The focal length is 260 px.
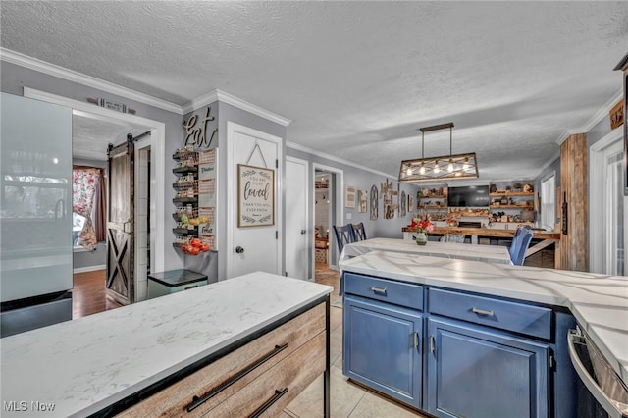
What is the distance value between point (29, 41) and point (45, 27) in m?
0.25

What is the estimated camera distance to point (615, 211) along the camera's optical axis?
110 inches

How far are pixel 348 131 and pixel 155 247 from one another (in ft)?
8.80

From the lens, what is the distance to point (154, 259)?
8.45 feet

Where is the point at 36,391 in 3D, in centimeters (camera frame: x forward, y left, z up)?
(62, 66, -44)

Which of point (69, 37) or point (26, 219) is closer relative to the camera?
point (26, 219)

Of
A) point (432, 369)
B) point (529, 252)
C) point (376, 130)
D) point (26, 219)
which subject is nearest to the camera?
point (26, 219)

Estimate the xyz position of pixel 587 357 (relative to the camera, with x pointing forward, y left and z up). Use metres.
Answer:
(1.02, -1.07, -0.58)

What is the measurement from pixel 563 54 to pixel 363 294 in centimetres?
213

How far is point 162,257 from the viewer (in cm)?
258

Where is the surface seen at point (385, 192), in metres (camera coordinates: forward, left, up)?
(7.47, -2.04, 0.47)

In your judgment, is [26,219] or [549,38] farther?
[549,38]

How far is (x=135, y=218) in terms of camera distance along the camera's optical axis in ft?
10.0

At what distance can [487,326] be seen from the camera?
1.43 metres

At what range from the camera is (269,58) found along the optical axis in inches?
71.9

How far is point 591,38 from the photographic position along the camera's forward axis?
1.60 metres

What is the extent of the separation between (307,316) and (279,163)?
2.06 metres

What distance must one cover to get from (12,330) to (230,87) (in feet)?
6.78

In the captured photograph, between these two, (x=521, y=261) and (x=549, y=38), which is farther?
(x=521, y=261)

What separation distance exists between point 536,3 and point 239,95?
2.13m

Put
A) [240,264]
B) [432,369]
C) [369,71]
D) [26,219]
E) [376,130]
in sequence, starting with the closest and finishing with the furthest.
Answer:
1. [26,219]
2. [432,369]
3. [369,71]
4. [240,264]
5. [376,130]

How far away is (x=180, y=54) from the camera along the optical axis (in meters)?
1.79

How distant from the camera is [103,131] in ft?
11.8
